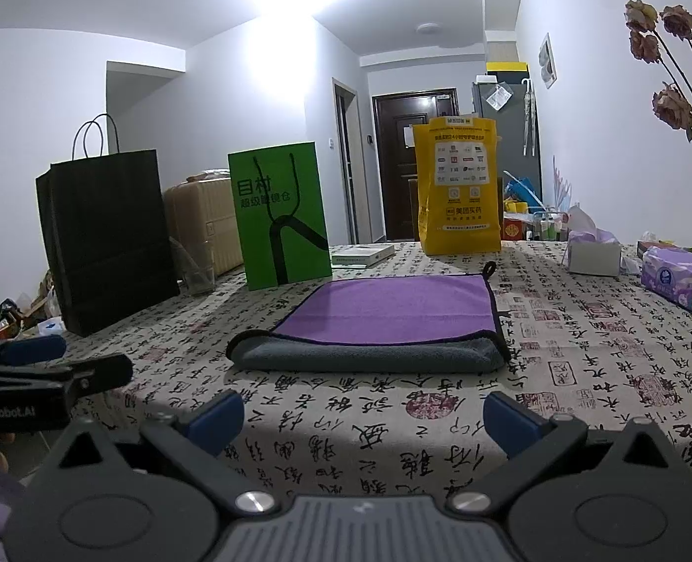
Need depth of point (435,462) from the camera.
(A) 19 inches (B) 9 inches

B

Tell me how far it is between point (163,152) and point (374,35).
(A) 23 inches (B) 107 inches (C) 50 inches

B

Which one is deeper in the image, point (374,35) or point (62,285)?
(A) point (374,35) (B) point (62,285)

A

Which is more close to camera, point (163,152) or point (258,284)?
(A) point (163,152) (B) point (258,284)

B

